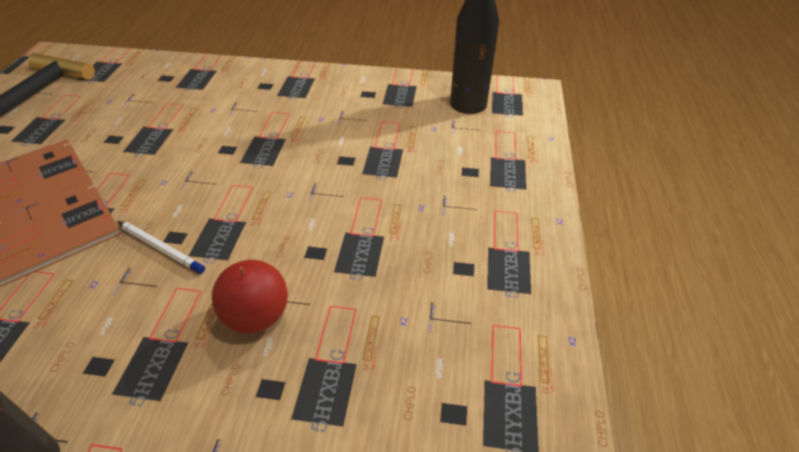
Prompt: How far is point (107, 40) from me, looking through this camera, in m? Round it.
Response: 2.61 m

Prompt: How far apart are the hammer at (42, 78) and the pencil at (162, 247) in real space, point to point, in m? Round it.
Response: 0.47 m

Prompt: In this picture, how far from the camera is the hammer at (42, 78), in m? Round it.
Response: 0.85 m

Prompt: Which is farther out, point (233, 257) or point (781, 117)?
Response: Point (781, 117)

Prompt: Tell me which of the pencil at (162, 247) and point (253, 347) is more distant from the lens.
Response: The pencil at (162, 247)

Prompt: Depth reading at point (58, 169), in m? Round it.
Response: 0.71 m

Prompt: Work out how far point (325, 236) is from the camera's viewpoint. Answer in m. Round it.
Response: 0.64 m

